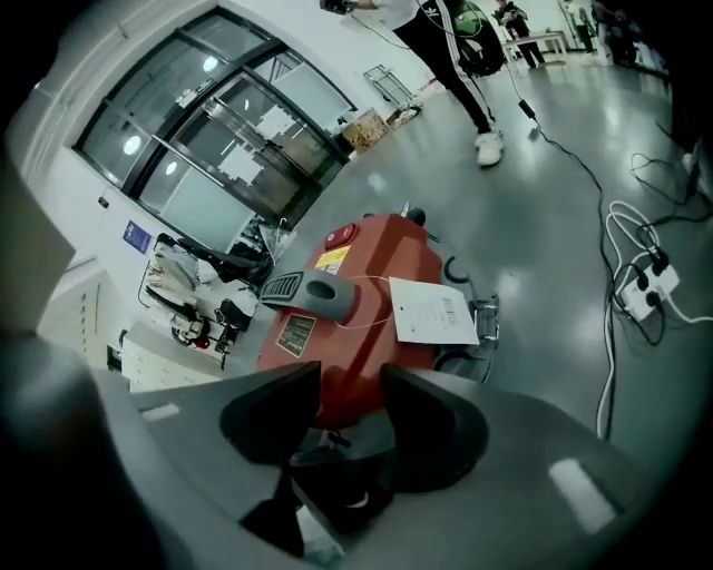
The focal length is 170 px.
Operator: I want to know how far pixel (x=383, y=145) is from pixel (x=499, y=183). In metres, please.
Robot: 1.98
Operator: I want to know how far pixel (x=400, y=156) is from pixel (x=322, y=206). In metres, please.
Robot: 1.16
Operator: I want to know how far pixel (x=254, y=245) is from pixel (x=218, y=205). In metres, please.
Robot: 0.84
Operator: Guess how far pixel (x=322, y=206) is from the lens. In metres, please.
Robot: 2.10
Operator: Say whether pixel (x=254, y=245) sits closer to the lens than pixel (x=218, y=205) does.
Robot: no
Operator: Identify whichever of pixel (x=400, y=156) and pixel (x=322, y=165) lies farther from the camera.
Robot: pixel (x=322, y=165)
